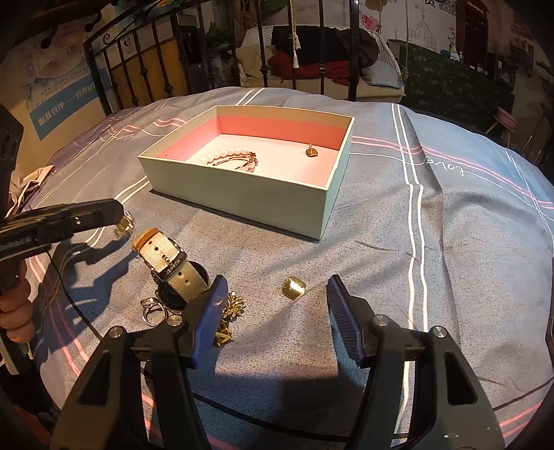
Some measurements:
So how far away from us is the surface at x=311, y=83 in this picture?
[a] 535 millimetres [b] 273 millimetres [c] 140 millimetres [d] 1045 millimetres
d
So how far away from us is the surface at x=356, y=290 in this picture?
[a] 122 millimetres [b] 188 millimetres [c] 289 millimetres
a
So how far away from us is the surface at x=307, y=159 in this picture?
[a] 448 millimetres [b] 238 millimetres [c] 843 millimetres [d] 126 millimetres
b
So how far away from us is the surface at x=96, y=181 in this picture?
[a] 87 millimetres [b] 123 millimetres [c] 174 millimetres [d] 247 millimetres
d
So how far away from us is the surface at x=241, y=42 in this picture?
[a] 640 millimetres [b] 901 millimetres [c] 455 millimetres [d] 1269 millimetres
d
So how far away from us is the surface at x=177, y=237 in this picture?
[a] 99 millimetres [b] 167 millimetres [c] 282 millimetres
b
